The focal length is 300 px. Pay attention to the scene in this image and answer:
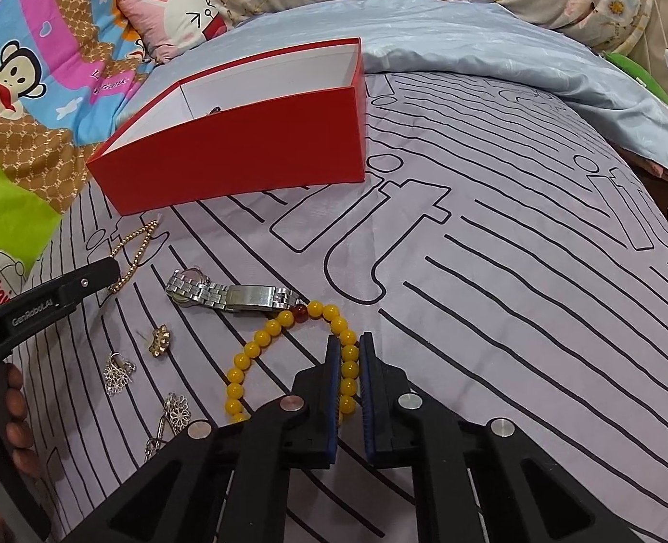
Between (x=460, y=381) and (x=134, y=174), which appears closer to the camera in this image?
(x=460, y=381)

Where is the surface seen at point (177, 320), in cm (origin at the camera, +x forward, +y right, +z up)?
(15.2, -9.0, -2.8)

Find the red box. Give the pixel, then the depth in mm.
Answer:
[234, 150], 172 mm

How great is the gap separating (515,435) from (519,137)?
0.789ft

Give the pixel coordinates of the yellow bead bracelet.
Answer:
(272, 329)

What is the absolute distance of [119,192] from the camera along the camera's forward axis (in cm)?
20.3

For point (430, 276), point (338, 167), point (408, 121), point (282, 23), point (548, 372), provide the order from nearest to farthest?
1. point (548, 372)
2. point (430, 276)
3. point (338, 167)
4. point (408, 121)
5. point (282, 23)

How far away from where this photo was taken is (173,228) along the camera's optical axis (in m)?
0.198

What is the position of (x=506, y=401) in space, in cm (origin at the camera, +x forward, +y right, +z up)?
(10.0, 7.1, -5.4)

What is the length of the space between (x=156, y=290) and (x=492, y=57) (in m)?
0.457

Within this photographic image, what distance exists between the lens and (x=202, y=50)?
582 millimetres

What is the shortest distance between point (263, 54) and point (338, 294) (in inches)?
11.41

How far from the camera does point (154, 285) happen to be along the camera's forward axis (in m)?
0.170

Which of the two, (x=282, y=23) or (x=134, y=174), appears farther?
(x=282, y=23)

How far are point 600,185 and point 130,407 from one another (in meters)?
0.351

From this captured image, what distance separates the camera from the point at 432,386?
0.367 ft

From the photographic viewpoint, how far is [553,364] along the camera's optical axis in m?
0.103

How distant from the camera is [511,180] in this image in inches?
6.74

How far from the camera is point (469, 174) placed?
0.180m
